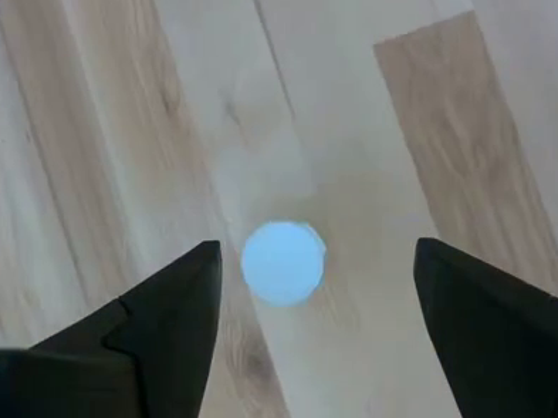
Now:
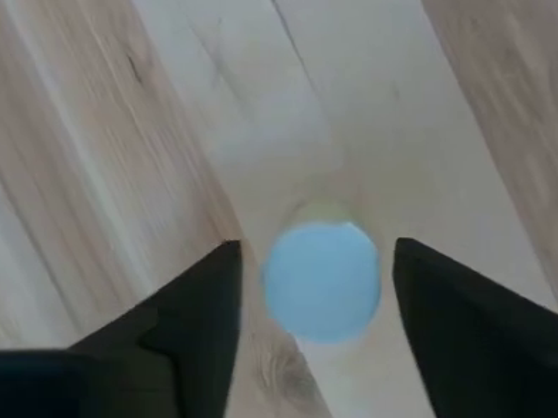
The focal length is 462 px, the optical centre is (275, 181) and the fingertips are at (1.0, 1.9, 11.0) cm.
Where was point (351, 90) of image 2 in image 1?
[326, 139]
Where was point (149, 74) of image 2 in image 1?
[176, 109]
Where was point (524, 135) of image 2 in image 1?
[451, 186]
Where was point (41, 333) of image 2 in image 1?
[56, 305]
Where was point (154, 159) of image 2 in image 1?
[169, 172]
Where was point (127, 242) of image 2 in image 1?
[138, 234]
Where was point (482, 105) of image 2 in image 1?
[421, 161]
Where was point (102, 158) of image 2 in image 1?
[130, 166]
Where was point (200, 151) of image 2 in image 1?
[207, 171]
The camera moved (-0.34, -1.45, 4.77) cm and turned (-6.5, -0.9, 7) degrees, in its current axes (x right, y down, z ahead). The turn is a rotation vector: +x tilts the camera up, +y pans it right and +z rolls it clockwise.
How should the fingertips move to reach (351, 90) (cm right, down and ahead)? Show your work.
In image 1: (326, 139)
Lens distortion: small
Without the rotation = (326, 139) rotated by (6.5, 0.9, -7) degrees = (325, 79)
Parallax in x = 325 - 351 = -26 px
Pixels from centre = 325 - 275 = 50 px
Depth = (focal length * move right - pixels from centre * move ahead) / parallax = (462 * (-0.34) - 50 * 4.77) / (-26) = (-157.08 - 238.5) / (-26) = -395.58 / (-26) = 15.2 cm
Right of the camera = (x - centre x) * depth / focal length = (351 - 275) * 15.2 / 462 = 2.5 cm
Down from the camera = (y - centre y) * depth / focal length = (90 - 181) * 15.2 / 462 = -3.0 cm
Offset = (right, down, depth) - fingertips = (2.5, -3.0, 15.2) - (1.0, 1.9, 11.0) = (1.5, -4.9, 4.2) cm
Is that point where the fingertips would close? no
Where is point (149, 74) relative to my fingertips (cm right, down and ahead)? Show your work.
In image 1: (176, 109)
Lens distortion: small
Without the rotation = (176, 109) rotated by (6.5, 0.9, -7) degrees = (170, 67)
Parallax in x = 170 - 149 = 21 px
Pixels from centre = 170 - 275 = -105 px
Depth = (focal length * move right - pixels from centre * move ahead) / parallax = (462 * (-0.34) - (-105) * 4.77) / 21 = (-157.08 - (-500.85)) / 21 = 343.77 / 21 = 16.4 cm
Right of the camera = (x - centre x) * depth / focal length = (149 - 275) * 16.4 / 462 = -4.5 cm
Down from the camera = (y - centre y) * depth / focal length = (74 - 181) * 16.4 / 462 = -3.8 cm
Offset = (right, down, depth) - fingertips = (-4.5, -3.8, 16.4) - (1.0, 1.9, 11.0) = (-5.5, -5.7, 5.4) cm
Is that point where the fingertips would close? no
